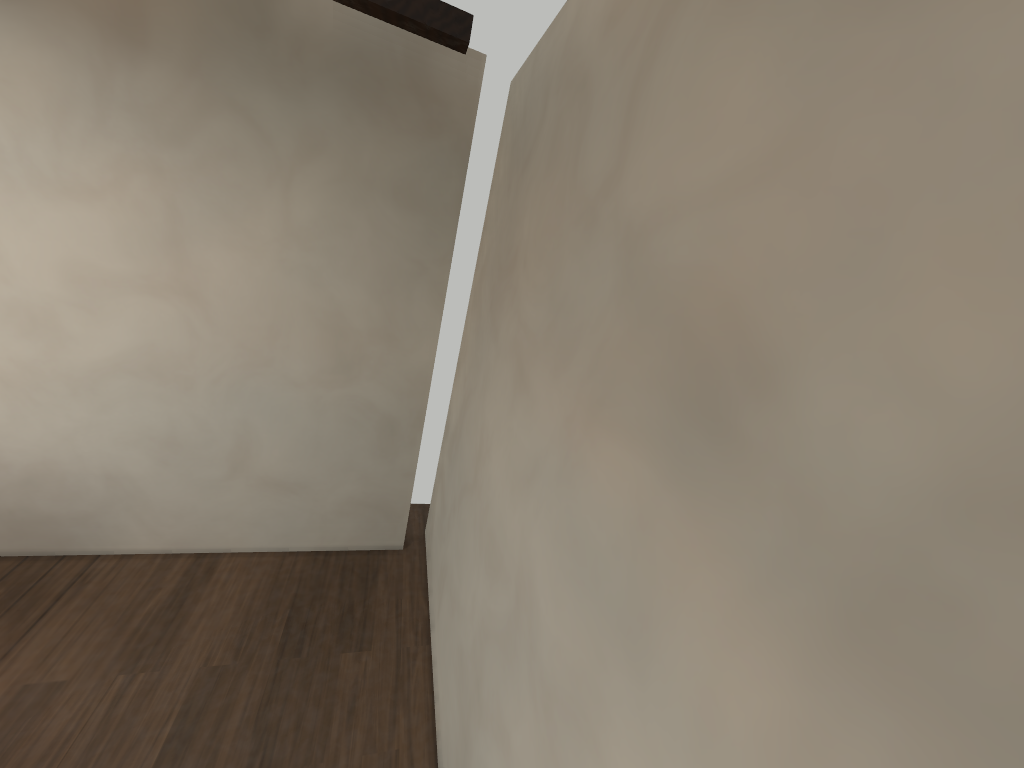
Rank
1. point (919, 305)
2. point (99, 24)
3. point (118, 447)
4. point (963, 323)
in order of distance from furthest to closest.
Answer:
point (118, 447) → point (99, 24) → point (919, 305) → point (963, 323)

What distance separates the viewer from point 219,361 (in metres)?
1.755

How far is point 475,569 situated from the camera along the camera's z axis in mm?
1321

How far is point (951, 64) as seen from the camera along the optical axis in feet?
0.926

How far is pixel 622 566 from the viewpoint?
571mm

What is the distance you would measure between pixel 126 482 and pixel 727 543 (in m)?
2.618

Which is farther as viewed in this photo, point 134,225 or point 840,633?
point 134,225

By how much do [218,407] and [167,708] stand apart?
1219 millimetres

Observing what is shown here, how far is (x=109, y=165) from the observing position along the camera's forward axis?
4.636 feet

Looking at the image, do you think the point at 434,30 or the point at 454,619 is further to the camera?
the point at 454,619

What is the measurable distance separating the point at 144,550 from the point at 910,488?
2977 mm

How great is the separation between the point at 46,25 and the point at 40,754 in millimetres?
2476

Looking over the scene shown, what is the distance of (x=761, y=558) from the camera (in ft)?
1.220

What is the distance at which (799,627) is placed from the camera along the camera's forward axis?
0.332 metres

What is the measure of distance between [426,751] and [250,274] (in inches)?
84.79

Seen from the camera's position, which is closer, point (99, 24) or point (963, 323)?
point (963, 323)

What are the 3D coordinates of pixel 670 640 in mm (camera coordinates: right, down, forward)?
(199, 322, 466)

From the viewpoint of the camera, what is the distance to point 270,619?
184.7 cm

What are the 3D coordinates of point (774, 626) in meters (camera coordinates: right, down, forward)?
(0.249, 0.230, 0.352)

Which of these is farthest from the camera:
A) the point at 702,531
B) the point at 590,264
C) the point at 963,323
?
the point at 590,264

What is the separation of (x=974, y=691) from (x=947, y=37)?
467 mm

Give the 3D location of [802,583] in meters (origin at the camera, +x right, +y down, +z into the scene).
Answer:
(0.262, 0.180, 0.334)

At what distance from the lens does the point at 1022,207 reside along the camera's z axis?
241mm
